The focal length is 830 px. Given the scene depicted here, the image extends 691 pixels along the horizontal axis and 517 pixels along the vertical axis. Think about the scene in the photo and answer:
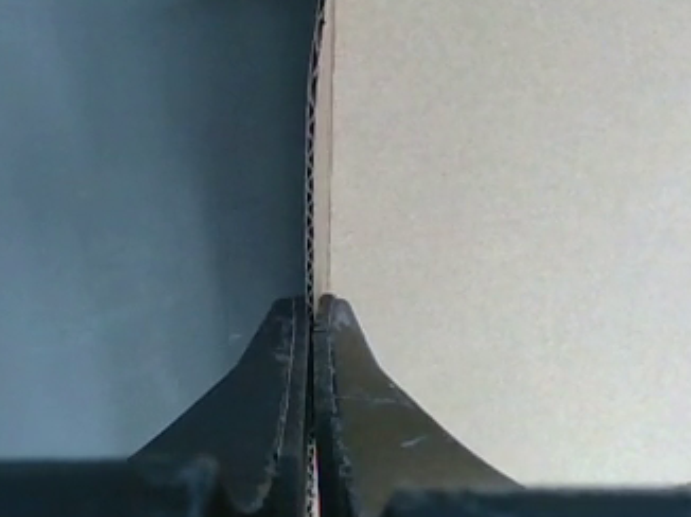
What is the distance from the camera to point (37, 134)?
0.533 ft

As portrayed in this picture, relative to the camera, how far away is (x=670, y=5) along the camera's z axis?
19.3 centimetres

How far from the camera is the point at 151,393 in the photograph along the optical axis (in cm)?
20.2

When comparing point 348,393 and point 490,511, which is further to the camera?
point 348,393

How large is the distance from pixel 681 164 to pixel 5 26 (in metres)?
0.167

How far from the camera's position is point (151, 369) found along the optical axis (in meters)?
0.199

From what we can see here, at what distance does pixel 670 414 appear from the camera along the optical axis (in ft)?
0.873

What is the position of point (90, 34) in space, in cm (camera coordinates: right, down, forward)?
(-5.0, -4.3, 15.6)

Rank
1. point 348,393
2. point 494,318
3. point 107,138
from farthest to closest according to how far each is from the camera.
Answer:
point 494,318
point 107,138
point 348,393

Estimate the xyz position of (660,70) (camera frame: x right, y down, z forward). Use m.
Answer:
(0.076, -0.046, 0.201)

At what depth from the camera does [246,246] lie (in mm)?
191

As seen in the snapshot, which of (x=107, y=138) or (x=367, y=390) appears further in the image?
(x=107, y=138)

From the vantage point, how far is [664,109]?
0.207m

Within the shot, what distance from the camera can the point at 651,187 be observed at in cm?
21.8

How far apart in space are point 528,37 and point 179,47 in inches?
3.03

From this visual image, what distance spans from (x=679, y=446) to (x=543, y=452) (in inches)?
2.13

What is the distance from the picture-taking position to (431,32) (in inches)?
6.85

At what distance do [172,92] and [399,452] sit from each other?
0.108 m

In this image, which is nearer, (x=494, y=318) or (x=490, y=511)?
(x=490, y=511)

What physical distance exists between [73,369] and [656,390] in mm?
172

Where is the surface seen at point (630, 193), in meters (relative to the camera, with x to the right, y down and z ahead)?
(0.073, -0.017, 0.216)

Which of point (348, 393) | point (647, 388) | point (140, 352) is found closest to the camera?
point (348, 393)

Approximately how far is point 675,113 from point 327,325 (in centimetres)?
12.5
